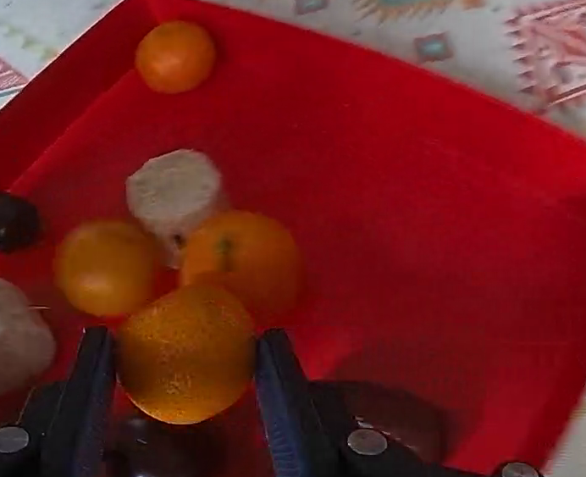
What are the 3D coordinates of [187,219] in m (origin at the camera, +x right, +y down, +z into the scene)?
(-0.033, -0.006, 0.160)

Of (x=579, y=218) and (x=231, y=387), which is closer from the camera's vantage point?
(x=231, y=387)

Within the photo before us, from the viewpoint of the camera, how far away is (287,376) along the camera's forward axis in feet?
0.327

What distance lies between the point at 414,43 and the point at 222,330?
0.167 m

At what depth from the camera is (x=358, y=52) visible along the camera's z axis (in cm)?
17.3

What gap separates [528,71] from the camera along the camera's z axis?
0.656 ft

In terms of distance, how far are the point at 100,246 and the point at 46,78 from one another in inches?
4.06

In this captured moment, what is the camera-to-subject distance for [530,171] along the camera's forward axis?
0.530 feet

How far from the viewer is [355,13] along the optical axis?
237 mm

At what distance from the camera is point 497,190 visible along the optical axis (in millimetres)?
171

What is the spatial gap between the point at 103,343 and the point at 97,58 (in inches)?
6.56

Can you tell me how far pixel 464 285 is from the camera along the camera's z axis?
158mm

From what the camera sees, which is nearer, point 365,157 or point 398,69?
point 398,69

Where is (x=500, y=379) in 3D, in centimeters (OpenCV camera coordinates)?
(6.3, 4.1, 14.1)

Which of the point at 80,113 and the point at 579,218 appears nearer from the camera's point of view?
the point at 579,218

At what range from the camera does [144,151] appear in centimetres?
20.9

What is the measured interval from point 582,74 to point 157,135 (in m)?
0.189

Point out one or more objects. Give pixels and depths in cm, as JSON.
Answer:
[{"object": "dark glossy fruit", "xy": [161, 461], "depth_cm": 12.4}, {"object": "orange", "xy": [184, 363], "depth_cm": 10.8}]
